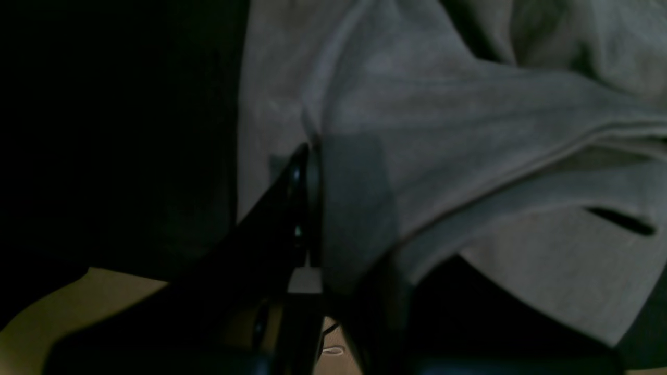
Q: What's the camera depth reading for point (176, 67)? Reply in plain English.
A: The picture puts point (176, 67) at a depth of 13.5 cm.
